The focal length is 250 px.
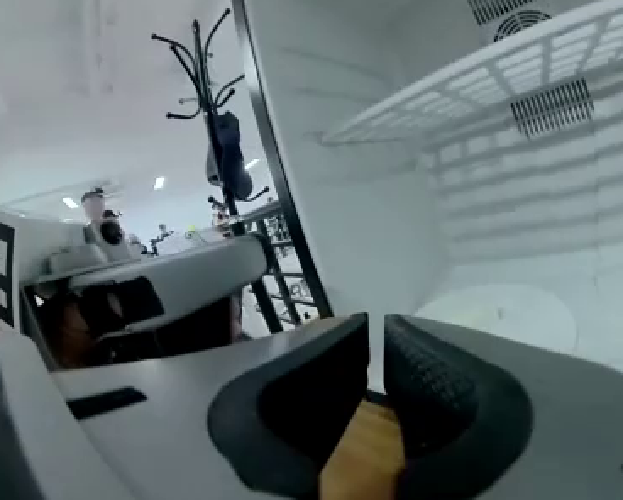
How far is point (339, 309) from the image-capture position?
0.755ft

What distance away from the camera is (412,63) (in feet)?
0.884

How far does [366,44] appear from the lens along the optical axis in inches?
9.63

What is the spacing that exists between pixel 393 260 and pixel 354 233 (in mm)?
65

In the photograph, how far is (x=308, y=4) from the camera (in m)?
0.193

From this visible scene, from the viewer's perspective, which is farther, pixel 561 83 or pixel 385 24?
pixel 385 24

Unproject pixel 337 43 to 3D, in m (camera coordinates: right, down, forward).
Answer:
(0.018, -0.220, 0.218)

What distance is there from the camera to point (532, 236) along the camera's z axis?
240 mm

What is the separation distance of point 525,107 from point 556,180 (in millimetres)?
94

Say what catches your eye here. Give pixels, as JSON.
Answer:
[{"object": "plate", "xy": [498, 311]}, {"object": "wire shelf", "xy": [591, 48]}]

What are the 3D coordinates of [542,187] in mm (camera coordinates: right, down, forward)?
(262, -60, 211)

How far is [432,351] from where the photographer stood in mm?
76

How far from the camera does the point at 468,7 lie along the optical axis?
18.3 centimetres

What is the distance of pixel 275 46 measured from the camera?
0.596 feet

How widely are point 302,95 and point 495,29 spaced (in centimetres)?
25.2

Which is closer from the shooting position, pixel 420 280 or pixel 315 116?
pixel 315 116

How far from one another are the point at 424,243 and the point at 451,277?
82mm
